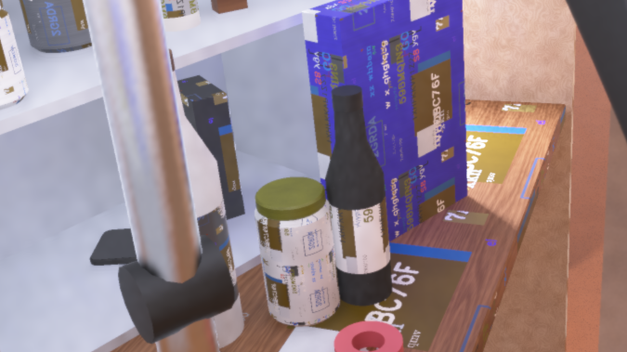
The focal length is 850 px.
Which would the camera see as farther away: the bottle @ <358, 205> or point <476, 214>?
Point <476, 214>

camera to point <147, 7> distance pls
~0.586 metres

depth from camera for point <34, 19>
~0.879 metres

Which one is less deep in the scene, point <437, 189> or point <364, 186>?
Point <364, 186>

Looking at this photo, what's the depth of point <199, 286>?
~0.690 metres

